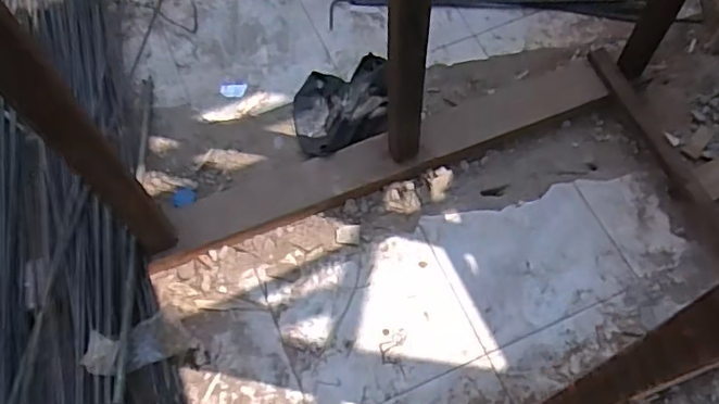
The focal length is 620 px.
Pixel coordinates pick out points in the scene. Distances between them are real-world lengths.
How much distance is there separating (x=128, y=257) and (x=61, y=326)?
0.194 metres

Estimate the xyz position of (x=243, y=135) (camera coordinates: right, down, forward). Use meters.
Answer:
(-0.309, -0.178, 1.661)

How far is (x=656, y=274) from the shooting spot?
145.9cm

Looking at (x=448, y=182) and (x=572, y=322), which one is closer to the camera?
(x=572, y=322)

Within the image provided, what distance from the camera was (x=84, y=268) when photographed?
1.360 meters

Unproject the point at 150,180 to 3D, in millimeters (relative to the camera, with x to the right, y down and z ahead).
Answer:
(-525, -53, 1563)

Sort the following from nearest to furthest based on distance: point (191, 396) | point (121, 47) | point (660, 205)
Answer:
1. point (191, 396)
2. point (660, 205)
3. point (121, 47)

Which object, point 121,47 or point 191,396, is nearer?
point 191,396

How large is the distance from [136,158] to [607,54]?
1.242 metres

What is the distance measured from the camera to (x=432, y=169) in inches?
61.74

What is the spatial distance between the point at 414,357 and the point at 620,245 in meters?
0.572

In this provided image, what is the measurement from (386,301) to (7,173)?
96.4cm

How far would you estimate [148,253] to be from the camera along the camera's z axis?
143.7 cm

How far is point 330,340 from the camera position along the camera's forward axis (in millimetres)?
1400

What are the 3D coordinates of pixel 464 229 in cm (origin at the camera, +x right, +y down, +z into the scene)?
(25.6, 6.8, 152.2)

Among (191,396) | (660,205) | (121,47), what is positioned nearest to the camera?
(191,396)

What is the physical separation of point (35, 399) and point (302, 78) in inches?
39.29

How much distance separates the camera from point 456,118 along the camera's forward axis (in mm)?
1661

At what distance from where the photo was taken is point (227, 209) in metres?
1.557

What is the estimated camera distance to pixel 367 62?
171.1 centimetres

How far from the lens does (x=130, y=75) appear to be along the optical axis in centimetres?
171.9

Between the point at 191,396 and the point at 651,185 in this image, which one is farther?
the point at 651,185

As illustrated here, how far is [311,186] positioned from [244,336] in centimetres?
39.1
